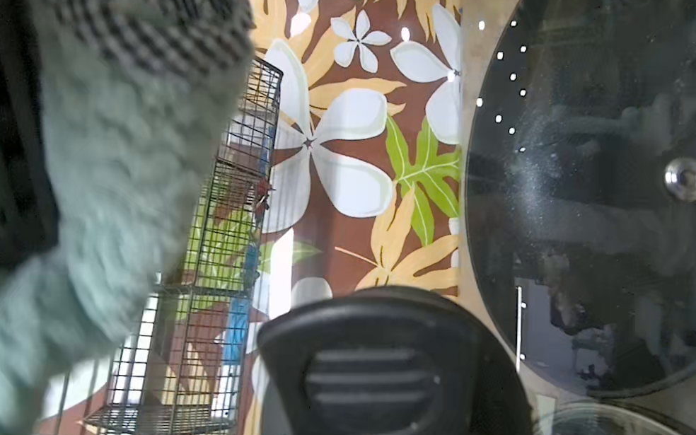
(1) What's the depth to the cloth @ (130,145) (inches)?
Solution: about 3.4 inches
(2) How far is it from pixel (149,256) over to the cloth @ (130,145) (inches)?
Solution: about 1.0 inches
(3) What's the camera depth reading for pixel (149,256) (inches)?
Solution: about 4.1 inches
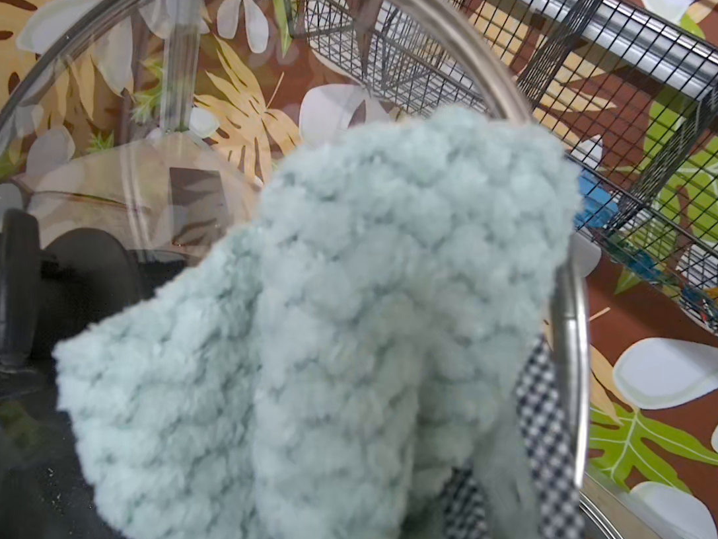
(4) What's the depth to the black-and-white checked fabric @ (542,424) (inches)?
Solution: about 3.1 inches
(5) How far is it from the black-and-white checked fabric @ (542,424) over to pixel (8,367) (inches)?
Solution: about 5.0 inches
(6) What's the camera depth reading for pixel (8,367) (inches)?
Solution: about 4.3 inches
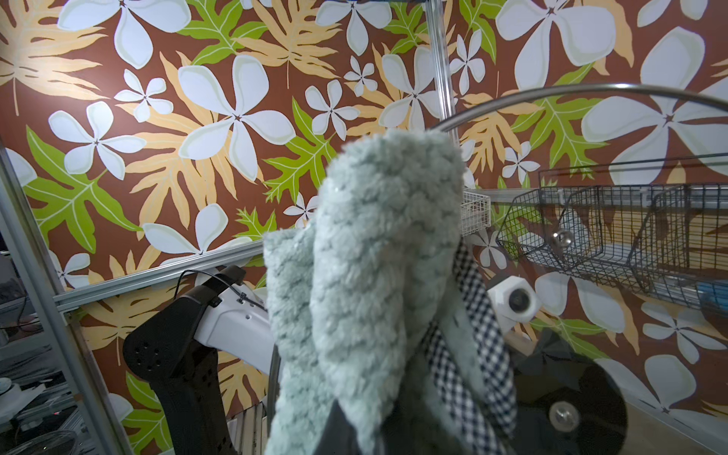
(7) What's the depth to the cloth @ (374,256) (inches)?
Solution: about 2.7 inches
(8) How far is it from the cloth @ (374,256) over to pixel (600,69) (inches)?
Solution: about 24.7 inches
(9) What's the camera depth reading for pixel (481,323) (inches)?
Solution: about 3.1 inches
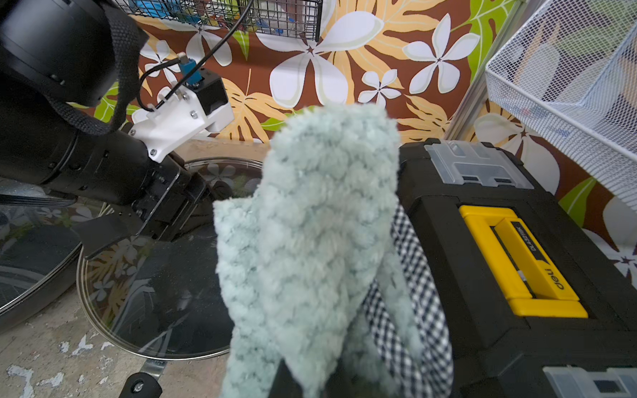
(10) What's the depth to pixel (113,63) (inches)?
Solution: about 5.5 inches
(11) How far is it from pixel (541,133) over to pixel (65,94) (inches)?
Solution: about 16.0 inches
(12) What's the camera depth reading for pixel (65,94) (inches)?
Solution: about 5.1 inches
